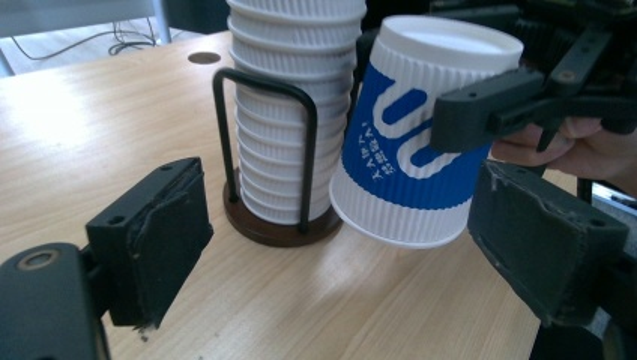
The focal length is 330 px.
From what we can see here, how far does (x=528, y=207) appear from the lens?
7.5cm

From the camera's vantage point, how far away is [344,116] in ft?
0.71

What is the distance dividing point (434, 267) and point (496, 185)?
0.610 feet

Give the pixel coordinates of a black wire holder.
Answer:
(268,158)

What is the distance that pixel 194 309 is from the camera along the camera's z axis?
0.21 metres

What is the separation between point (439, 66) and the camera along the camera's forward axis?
0.12 m

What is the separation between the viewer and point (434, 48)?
114 mm

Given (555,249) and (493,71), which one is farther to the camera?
(493,71)

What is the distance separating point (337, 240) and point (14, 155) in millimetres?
307

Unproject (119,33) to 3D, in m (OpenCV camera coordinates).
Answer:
(-1.254, -0.925, 2.037)

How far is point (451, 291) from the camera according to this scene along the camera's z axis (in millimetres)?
238

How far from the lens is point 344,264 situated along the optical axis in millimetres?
246

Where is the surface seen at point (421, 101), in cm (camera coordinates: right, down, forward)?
(3.9, -3.0, 12.3)

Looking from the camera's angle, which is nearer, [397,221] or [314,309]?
[397,221]

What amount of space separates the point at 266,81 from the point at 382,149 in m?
0.08

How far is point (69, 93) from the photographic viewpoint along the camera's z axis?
38.7cm

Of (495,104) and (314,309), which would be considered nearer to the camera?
(495,104)

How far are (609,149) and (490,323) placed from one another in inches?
5.17
